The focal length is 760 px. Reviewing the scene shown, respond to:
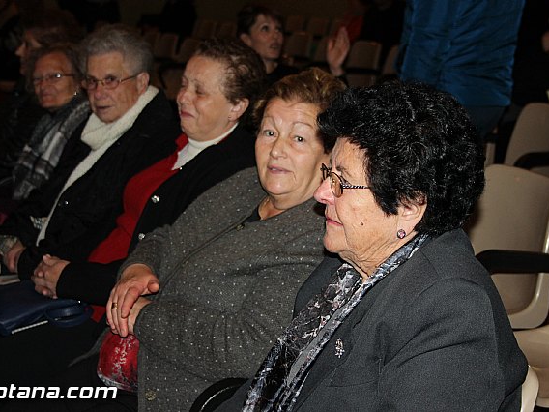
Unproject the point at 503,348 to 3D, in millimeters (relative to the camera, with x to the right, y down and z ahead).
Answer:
(391, 244, 1289)

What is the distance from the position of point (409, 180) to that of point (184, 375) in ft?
2.74

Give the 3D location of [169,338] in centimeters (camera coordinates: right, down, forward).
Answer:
(-25, 32, 183)

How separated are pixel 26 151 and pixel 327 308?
2.36 meters

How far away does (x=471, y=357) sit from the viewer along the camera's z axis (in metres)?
1.18

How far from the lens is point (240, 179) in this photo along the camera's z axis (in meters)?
2.21

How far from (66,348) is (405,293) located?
135cm

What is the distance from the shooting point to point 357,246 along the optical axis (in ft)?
4.70

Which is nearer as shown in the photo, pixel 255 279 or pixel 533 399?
pixel 533 399

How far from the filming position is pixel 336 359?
1.38 metres

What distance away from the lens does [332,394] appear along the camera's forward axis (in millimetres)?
1317

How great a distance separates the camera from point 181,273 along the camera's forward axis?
6.61 feet

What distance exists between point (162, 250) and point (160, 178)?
38cm

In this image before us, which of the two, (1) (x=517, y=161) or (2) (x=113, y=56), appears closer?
(2) (x=113, y=56)

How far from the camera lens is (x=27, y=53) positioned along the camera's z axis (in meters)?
3.85

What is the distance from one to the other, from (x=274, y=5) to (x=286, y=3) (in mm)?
380

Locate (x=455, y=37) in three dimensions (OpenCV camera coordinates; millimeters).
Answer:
(663, -617, 2759)

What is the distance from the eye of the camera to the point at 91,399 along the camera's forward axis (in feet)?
6.46

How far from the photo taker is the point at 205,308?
1.87m

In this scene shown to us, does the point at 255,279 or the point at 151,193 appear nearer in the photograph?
the point at 255,279

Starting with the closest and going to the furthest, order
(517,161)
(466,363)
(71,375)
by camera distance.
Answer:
(466,363)
(71,375)
(517,161)

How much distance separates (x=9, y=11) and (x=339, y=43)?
5572mm

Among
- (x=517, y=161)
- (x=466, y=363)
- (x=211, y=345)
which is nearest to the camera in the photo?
(x=466, y=363)
